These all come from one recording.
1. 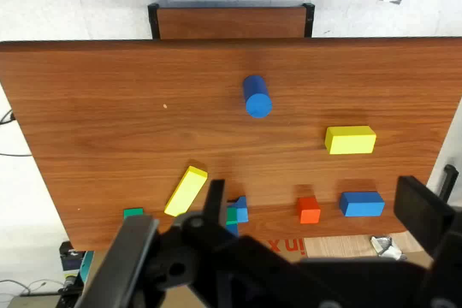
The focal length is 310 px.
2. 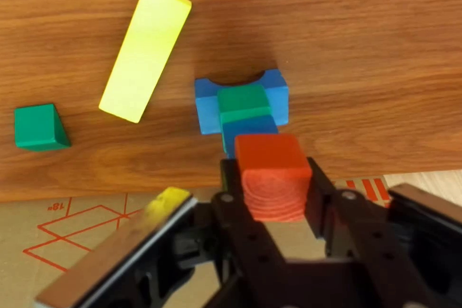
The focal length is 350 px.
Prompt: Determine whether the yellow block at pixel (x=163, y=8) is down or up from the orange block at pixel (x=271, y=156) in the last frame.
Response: up

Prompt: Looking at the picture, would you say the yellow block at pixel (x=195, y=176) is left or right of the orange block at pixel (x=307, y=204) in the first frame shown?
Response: left

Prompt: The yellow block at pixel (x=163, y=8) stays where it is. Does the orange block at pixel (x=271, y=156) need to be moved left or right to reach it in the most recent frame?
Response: left

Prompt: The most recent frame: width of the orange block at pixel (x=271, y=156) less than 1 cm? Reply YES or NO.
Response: NO

